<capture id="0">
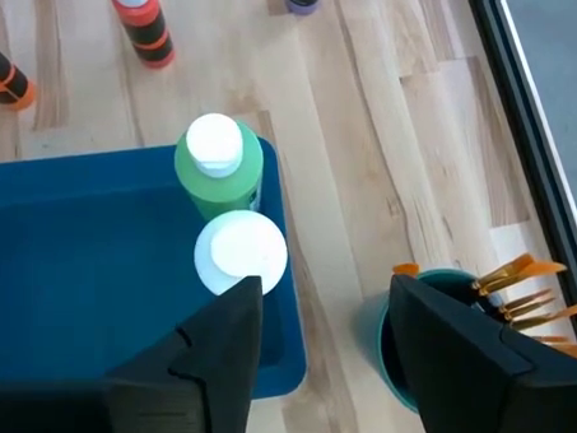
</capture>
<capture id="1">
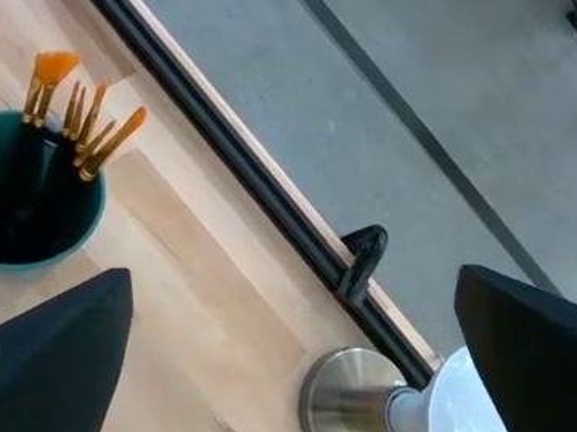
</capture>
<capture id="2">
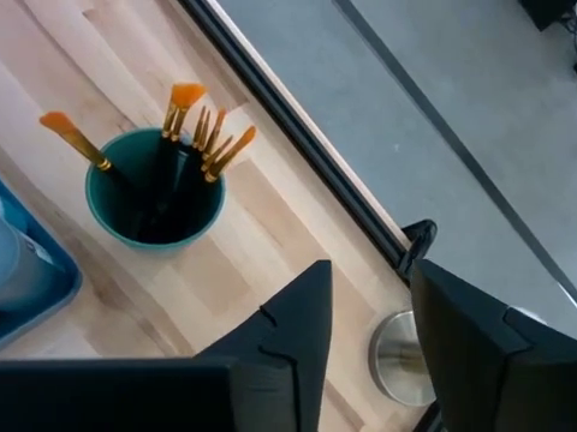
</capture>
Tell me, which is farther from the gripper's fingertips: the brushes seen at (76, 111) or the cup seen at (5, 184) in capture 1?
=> The cup.
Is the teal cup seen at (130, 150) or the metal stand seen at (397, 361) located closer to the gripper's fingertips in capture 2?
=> The teal cup.
